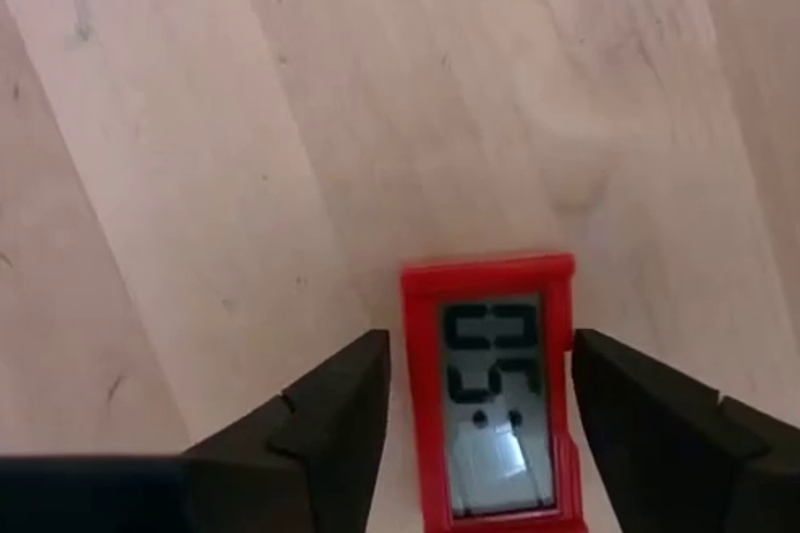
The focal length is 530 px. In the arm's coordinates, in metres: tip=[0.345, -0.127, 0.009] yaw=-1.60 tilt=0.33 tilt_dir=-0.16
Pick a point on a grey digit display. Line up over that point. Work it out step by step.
Grey digit display: at (494, 362)
Going straight down, the gripper lands at: (481, 347)
Gap right in the image: about 0.002 m
Gap up in the image: about -0.003 m
Image right, in the arm's axes = (cos(yaw), sin(yaw)) = (cos(-1.60), sin(-1.60)) = (-0.029, -1.000)
Image up, in the arm's axes = (-sin(yaw), cos(yaw)) = (1.000, -0.029)
Move = gap right * image right + gap up * image up = 0.002 * (-0.029, -1.000) + (-0.003) * (1.000, -0.029) = (-0.003, -0.002) m
Target = tip + move = (0.345, -0.127) + (-0.003, -0.002) = (0.342, -0.129) m
Distance to move = sqrt((-0.003)^2 + (-0.002)^2) = 0.004 m
Lined up already (within 0.02 m)? 0.004 < 0.02, so yes
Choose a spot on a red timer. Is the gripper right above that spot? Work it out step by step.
Red timer: at (486, 307)
Going straight down, the gripper lands at: (481, 347)
Gap right in the image: about 0.001 m
Gap up in the image: about 0.009 m
Image right, in the arm's axes = (cos(yaw), sin(yaw)) = (cos(-1.60), sin(-1.60)) = (-0.029, -1.000)
Image up, in the arm's axes = (-sin(yaw), cos(yaw)) = (1.000, -0.029)
Move = gap right * image right + gap up * image up = 0.001 * (-0.029, -1.000) + 0.009 * (1.000, -0.029) = (0.009, -0.001) m
Target = tip + move = (0.345, -0.127) + (0.009, -0.001) = (0.354, -0.128) m
Distance to move = sqrt(0.009^2 + (-0.001)^2) = 0.009 m
Lined up (within 0.02 m)? 0.009 < 0.02, so yes
